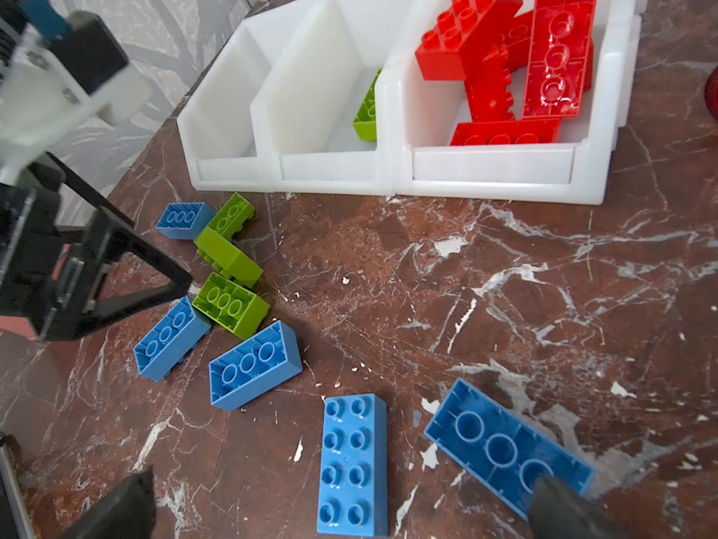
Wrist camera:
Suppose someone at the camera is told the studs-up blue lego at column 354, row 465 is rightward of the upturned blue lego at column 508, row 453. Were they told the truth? no
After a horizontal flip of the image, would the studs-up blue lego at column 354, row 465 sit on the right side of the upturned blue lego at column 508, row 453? yes
